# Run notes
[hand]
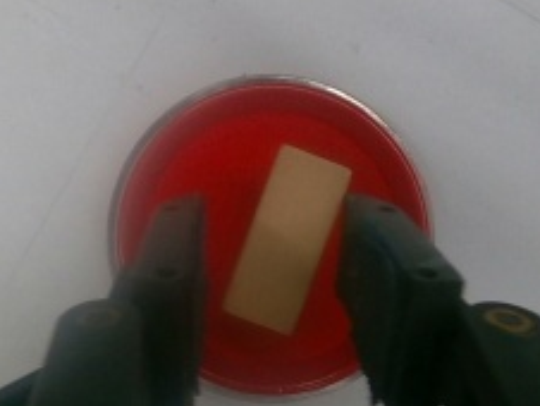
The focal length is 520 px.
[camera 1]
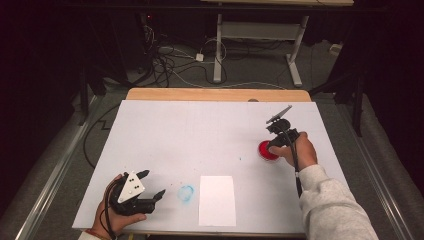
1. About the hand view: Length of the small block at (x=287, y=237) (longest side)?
3.5 cm
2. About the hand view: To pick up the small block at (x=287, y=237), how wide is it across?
1.4 cm
